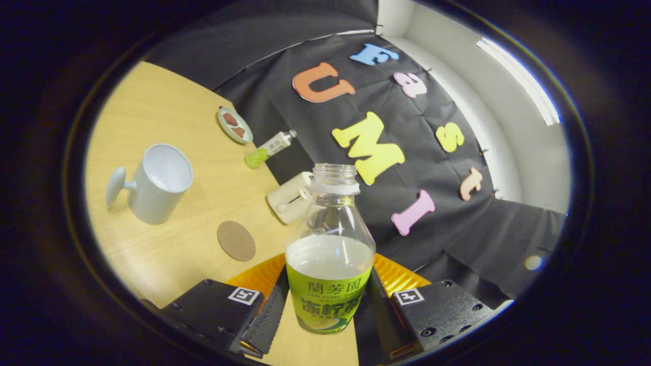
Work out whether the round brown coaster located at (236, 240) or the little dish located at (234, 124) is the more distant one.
The little dish.
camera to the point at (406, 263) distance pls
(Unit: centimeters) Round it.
About 84 centimeters.
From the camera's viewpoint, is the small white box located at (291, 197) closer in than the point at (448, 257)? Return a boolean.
True
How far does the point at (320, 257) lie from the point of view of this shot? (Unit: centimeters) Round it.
About 9 centimeters.
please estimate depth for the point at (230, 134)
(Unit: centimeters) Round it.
About 49 centimeters.
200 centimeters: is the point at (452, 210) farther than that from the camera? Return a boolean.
False
